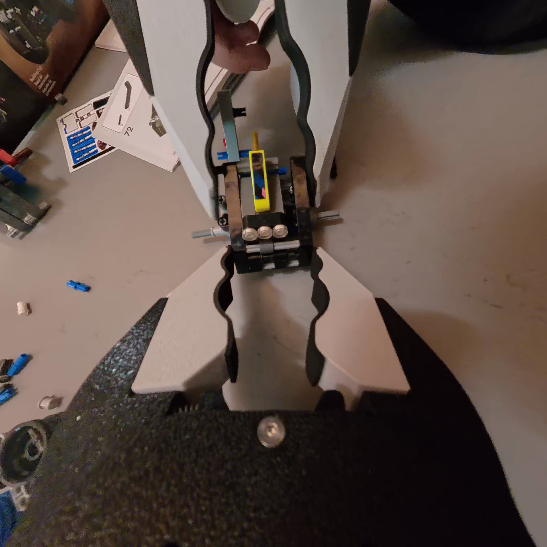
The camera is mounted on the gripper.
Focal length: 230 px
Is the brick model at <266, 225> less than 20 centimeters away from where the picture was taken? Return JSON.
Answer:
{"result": true}
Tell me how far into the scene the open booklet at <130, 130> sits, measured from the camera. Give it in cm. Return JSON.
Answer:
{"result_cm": 20.9}
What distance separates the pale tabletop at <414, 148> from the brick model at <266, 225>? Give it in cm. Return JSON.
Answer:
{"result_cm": 13.2}
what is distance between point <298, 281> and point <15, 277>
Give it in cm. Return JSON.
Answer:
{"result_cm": 22.7}
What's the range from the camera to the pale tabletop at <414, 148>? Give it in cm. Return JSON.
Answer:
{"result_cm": 16.9}
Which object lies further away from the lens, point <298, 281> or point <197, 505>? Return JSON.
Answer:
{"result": "point <298, 281>"}
